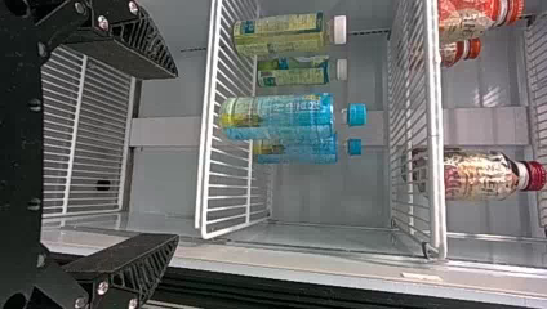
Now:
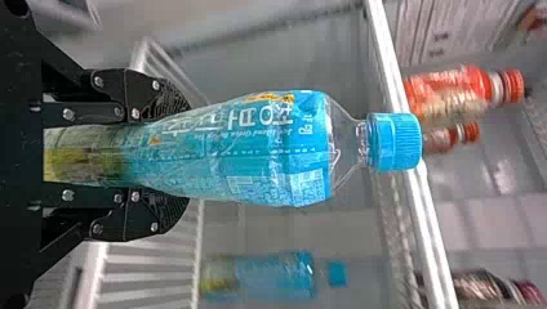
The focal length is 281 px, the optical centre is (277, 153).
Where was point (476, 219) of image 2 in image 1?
[460, 123]
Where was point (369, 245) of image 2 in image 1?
[374, 137]
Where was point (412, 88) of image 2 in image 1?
[439, 4]
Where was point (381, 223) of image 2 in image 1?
[386, 121]
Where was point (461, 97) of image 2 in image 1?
[474, 14]
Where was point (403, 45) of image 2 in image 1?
out of view
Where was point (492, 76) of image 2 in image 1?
[502, 0]
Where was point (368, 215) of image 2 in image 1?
[377, 115]
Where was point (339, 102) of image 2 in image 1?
[369, 15]
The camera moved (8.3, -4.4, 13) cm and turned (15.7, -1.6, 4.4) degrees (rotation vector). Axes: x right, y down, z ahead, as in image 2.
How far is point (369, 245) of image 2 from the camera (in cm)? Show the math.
Match in image 1: (374, 137)
Lens distortion: small
Without the rotation = (374, 137) rotated by (-15.7, 1.6, -4.4) degrees = (386, 207)
Parallax in y = 207 - 245 = -38 px
Pixels from centre = 207 - 153 = 54 px
Depth = (focal length * move down - pixels from centre * move ahead) / parallax = (281 * (-4.4) - 54 * 13) / (-38) = (-1236.4 - 702) / (-38) = -1938.4 / (-38) = 51.0 cm
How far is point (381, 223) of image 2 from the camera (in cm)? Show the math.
Match in image 1: (386, 121)
Lens distortion: small
Without the rotation = (386, 121) rotated by (-15.7, 1.6, -4.4) degrees = (396, 190)
Parallax in y = 190 - 223 = -33 px
Pixels from centre = 190 - 153 = 37 px
Depth = (focal length * move down - pixels from centre * move ahead) / parallax = (281 * (-4.4) - 37 * 13) / (-33) = (-1236.4 - 481) / (-33) = -1717.4 / (-33) = 52.0 cm
